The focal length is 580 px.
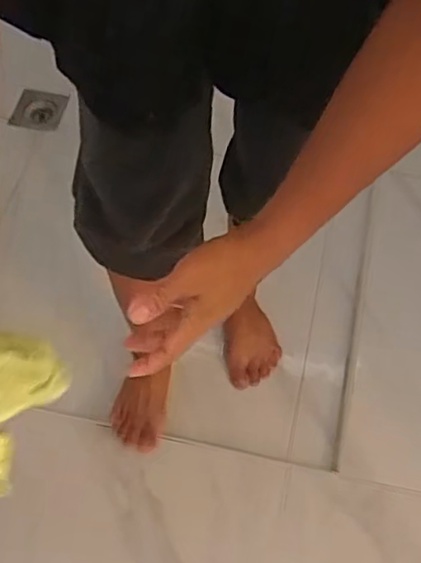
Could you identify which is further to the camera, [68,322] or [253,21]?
[68,322]

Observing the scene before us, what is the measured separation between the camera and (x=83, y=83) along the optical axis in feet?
1.77

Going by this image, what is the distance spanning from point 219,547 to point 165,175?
517 mm

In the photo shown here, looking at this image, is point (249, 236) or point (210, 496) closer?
point (249, 236)

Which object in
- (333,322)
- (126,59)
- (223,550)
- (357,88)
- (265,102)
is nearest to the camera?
(357,88)

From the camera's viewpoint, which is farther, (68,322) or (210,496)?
(68,322)

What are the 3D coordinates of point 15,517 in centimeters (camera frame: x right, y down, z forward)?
(-27.6, 33.5, 79.5)

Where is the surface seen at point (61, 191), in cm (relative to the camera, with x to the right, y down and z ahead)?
(-28.2, -16.6, 113.5)

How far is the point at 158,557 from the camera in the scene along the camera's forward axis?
766 mm

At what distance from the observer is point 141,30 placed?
1.762ft

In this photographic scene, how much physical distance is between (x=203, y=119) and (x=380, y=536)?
594 millimetres

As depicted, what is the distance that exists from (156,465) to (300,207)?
54.6cm

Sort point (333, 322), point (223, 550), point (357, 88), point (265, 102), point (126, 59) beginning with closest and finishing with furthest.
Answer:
point (357, 88), point (126, 59), point (265, 102), point (223, 550), point (333, 322)

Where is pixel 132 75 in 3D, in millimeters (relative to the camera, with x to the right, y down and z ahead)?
(-69, -182, 546)

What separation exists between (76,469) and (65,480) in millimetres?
21

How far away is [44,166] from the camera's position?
1.14 meters

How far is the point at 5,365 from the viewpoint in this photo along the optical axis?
1.338 feet

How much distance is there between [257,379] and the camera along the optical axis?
91.1cm

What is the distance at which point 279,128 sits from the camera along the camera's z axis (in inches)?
23.86

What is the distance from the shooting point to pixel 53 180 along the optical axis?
113.3 cm

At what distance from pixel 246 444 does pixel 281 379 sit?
0.416 feet

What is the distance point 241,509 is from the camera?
800 mm

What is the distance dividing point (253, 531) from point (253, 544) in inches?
0.66
